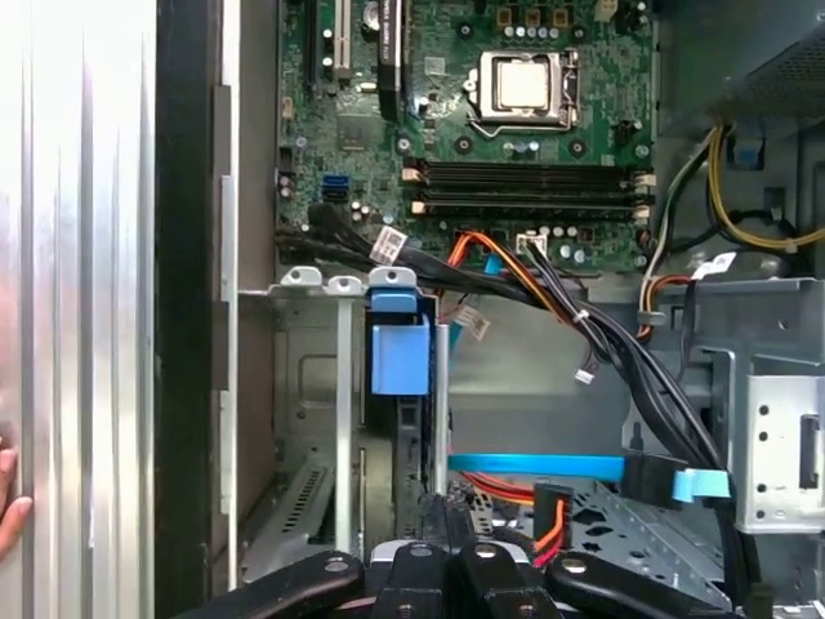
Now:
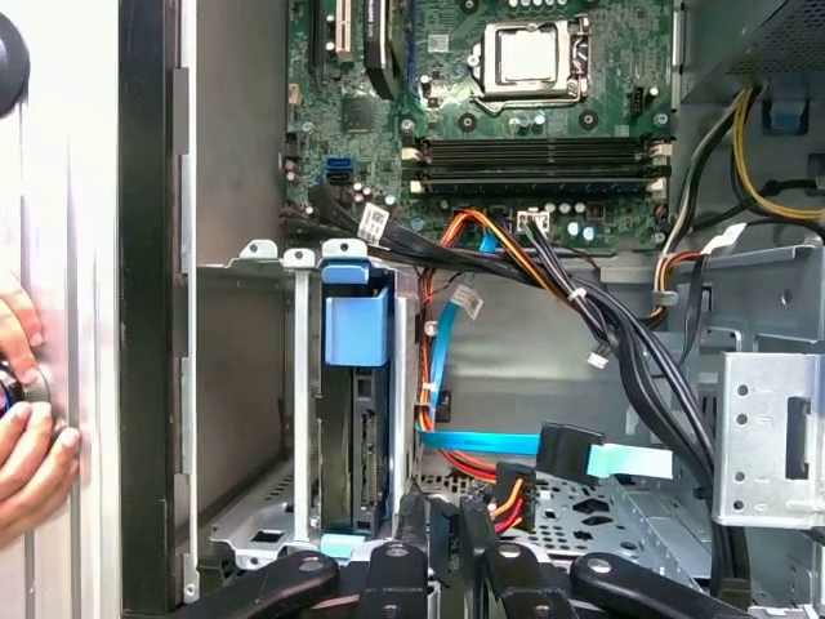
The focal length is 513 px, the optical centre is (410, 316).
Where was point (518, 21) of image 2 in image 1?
[512, 50]
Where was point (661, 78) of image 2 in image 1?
[642, 112]
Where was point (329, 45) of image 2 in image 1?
[326, 61]
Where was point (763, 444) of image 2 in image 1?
[780, 458]
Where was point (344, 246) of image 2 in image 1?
[392, 275]
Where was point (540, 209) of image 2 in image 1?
[537, 232]
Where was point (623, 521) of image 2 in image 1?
[622, 530]
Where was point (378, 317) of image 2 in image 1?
[425, 346]
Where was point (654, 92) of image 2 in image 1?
[638, 125]
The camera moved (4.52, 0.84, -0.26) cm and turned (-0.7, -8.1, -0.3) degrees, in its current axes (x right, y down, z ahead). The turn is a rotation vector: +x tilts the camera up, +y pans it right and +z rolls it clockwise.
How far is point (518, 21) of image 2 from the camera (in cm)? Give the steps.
Same point in image 1: (512, 50)
Lens distortion: small
Corrected for the turn = (512, 50) rotated by (0.7, 8.1, 0.3) degrees = (593, 32)
Shift in x = 593 - 518 = 75 px
Pixels from centre = 593 - 410 = 183 px
Depth = (focal length · move right - pixels from centre · move ahead) / shift = (513 · 4.52 - 183 · (-0.26)) / 75 = (2318.76 - (-47.58)) / 75 = 2366.34 / 75 = 31.6 cm
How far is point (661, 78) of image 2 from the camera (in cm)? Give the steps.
Same point in image 1: (642, 112)
Lens distortion: small
Corrected for the turn = (642, 112) rotated by (0.7, 8.1, 0.3) degrees = (739, 90)
Shift in x = 739 - 661 = 78 px
Pixels from centre = 739 - 410 = 329 px
Depth = (focal length · move right - pixels from centre · move ahead) / shift = (513 · 4.52 - 329 · (-0.26)) / 78 = (2318.76 - (-85.54)) / 78 = 2404.3 / 78 = 30.8 cm
